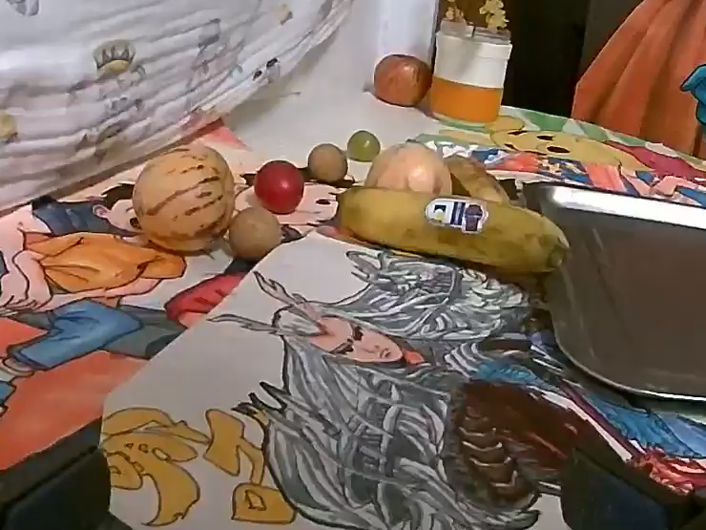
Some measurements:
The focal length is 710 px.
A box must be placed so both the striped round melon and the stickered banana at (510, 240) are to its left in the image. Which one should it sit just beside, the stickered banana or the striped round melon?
The stickered banana
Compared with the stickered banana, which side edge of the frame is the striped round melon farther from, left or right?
Right
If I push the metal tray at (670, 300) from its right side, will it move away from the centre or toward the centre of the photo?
Toward the centre
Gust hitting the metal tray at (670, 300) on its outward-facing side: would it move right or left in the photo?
Left
